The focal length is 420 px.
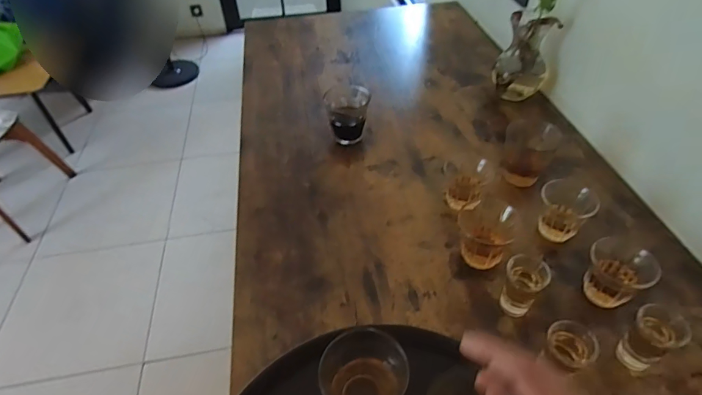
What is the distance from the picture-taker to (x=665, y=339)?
420 millimetres

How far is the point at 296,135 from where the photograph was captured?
0.769 m

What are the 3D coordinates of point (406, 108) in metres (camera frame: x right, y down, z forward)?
(0.109, -0.174, 0.817)

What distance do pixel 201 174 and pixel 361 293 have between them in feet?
6.707

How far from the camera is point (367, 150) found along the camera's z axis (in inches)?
28.56

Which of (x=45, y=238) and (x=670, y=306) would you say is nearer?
(x=670, y=306)

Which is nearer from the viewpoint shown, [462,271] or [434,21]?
[462,271]

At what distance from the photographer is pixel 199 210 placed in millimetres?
2266

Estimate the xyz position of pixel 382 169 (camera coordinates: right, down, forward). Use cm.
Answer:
(5.2, -4.7, 69.1)

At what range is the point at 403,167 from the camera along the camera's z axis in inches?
27.18

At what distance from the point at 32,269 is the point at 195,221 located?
0.726 m

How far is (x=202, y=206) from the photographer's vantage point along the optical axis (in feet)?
7.463

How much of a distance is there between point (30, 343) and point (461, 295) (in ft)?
6.056

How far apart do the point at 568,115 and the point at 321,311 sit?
0.578m

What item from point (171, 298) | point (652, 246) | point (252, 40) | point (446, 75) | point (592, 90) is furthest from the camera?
point (171, 298)

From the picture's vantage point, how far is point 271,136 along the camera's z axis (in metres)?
0.759

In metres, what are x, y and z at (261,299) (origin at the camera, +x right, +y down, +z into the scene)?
(-0.112, 0.128, 0.521)

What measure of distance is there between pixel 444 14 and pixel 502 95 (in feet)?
1.291

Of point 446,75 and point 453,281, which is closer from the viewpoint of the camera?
point 453,281

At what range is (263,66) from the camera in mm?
950

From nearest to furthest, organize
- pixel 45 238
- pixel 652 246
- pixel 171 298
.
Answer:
pixel 652 246
pixel 171 298
pixel 45 238

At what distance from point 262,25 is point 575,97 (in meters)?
0.809

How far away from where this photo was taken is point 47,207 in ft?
7.581
